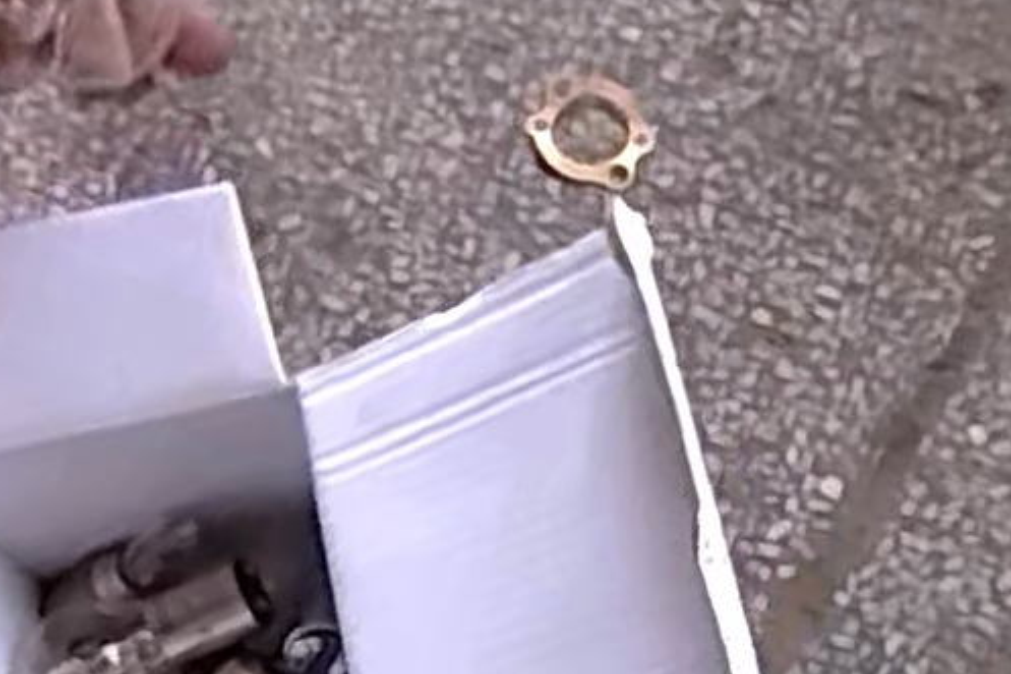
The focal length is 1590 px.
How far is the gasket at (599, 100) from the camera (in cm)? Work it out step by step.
Edges: (542, 89), (652, 152)
Actual span: about 3.8 cm
Span in the image = sqrt((652 - 542)^2 + (152 - 89)^2) = 127 px
Depth = focal length * actual span / span in the image = 1590 * 3.8 / 127 = 47.6 cm
